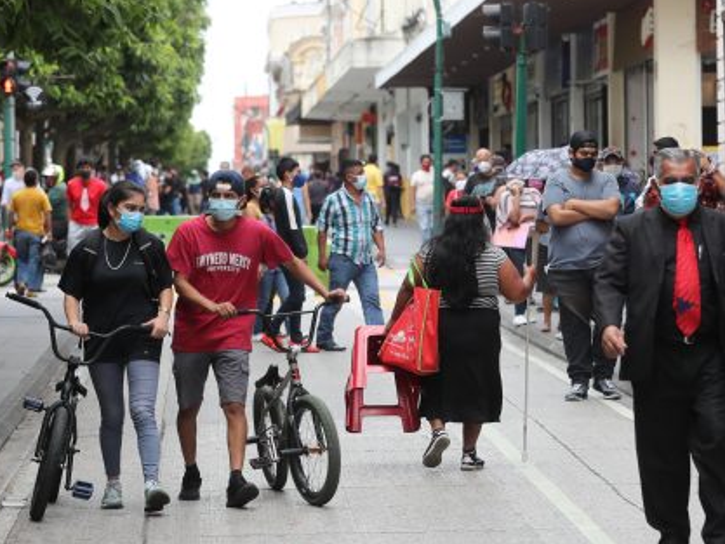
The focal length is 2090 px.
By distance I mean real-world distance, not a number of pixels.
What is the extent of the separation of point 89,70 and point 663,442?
61.1 ft

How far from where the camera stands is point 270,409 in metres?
11.1

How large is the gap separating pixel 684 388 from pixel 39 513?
3.49 metres

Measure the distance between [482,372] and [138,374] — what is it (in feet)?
6.92

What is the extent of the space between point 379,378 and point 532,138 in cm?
2833

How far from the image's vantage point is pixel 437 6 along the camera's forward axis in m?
33.7

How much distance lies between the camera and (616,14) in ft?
119

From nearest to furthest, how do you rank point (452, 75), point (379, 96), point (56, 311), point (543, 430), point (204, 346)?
point (204, 346)
point (543, 430)
point (56, 311)
point (452, 75)
point (379, 96)

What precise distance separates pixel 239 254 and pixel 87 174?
1811cm

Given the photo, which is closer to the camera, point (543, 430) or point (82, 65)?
point (543, 430)

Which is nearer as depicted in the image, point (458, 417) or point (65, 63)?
point (458, 417)

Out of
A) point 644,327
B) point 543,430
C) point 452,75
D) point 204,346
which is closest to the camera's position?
point 644,327

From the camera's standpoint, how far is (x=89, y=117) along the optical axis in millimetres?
68325

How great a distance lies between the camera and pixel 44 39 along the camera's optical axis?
1863 centimetres

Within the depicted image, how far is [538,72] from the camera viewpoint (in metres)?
44.4

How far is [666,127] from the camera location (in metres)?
32.1

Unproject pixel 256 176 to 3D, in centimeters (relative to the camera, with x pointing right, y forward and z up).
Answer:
(-104, 2068, 94)

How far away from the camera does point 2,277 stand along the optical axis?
3119 cm

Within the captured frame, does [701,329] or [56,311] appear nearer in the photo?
[701,329]

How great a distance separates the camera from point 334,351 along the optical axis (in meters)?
20.1

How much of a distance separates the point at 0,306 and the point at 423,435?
531 inches

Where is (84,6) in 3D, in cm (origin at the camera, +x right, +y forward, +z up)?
(-226, 1718, 217)

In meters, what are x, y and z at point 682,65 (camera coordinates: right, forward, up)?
(4.97, 32.30, 3.22)
